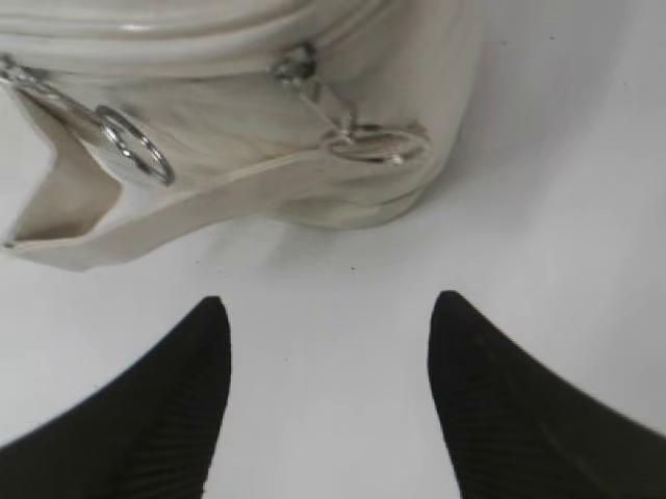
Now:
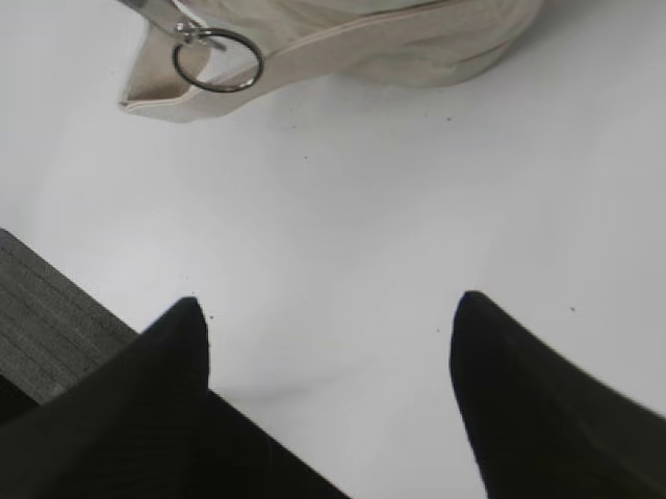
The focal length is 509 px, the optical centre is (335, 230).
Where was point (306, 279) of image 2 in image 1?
hidden
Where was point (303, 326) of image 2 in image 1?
hidden
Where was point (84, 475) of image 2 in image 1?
on the gripper
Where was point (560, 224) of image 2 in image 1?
hidden
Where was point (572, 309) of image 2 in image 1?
hidden
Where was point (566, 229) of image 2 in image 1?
hidden
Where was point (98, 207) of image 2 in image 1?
out of view
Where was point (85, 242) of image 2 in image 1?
out of view
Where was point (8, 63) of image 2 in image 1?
out of view
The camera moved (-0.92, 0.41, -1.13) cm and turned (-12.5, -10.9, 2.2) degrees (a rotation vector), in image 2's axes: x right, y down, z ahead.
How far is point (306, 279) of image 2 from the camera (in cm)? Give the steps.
Match in image 1: hidden, so can't triangulate
Depth ≈ 23.7 cm
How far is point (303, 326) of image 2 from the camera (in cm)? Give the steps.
Match in image 1: hidden, so can't triangulate
Depth ≈ 23.8 cm
